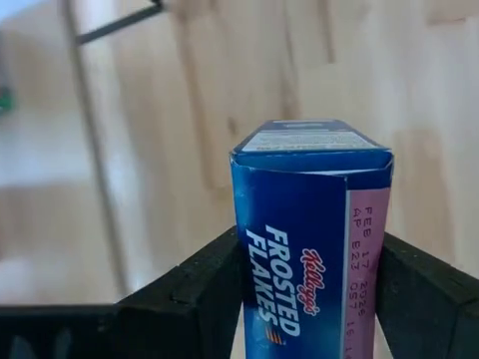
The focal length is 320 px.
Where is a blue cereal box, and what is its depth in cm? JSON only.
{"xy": [313, 170], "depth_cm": 8.0}
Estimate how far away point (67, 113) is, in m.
0.260
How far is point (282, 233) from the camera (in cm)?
8.5
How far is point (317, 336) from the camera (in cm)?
9.1
